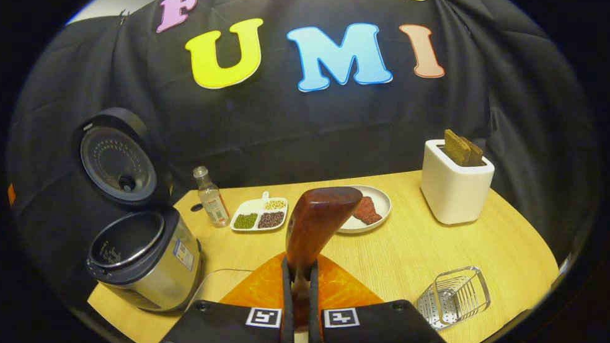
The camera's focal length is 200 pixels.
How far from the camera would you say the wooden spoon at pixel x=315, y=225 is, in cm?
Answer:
9.3 centimetres.
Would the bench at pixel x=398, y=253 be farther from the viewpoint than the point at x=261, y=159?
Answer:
Nope.
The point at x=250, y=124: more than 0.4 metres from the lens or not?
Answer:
Yep.
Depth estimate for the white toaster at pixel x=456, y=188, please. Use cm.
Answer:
33.0 centimetres.
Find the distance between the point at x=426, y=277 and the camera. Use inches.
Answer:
10.7 inches.
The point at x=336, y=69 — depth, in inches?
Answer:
26.5 inches.
